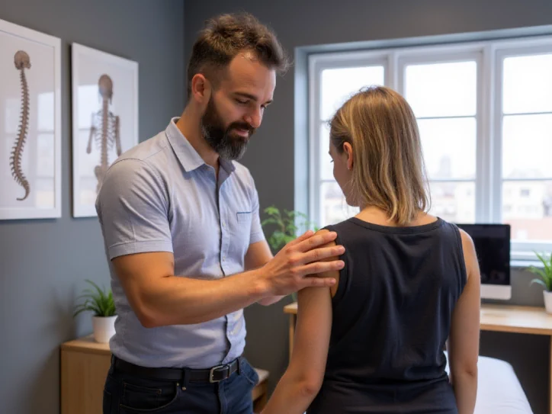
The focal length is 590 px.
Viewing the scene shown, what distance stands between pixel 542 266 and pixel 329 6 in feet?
6.41

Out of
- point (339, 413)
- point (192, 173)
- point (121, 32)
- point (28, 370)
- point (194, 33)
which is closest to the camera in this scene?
point (339, 413)

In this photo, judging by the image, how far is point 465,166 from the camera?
364 cm

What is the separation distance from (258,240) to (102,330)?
1.31 metres

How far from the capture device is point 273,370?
12.3 ft

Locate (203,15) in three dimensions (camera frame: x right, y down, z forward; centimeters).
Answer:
(-47, -124, 382)

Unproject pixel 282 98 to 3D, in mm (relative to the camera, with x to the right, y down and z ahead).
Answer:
(41, -678, 3699)

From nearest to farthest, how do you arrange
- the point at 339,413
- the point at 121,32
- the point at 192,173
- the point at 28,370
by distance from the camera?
1. the point at 339,413
2. the point at 192,173
3. the point at 28,370
4. the point at 121,32

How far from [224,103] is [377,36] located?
2.22 metres

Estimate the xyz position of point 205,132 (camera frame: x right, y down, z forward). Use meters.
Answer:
(-0.18, -0.20, 1.54)

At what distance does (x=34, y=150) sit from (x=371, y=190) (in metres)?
1.85

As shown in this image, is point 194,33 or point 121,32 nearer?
point 121,32

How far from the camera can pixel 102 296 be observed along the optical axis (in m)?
2.81

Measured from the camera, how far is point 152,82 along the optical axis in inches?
138

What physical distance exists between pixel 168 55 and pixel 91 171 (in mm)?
1100

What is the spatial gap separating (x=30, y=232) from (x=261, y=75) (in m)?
1.53

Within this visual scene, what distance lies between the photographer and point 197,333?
148cm

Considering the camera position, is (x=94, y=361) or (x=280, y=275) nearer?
(x=280, y=275)

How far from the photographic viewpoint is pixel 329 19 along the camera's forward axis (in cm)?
357

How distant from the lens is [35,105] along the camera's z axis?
2.56m

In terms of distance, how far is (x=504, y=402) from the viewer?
7.11 ft

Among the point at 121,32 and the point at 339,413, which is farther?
the point at 121,32

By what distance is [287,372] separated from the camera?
1234mm
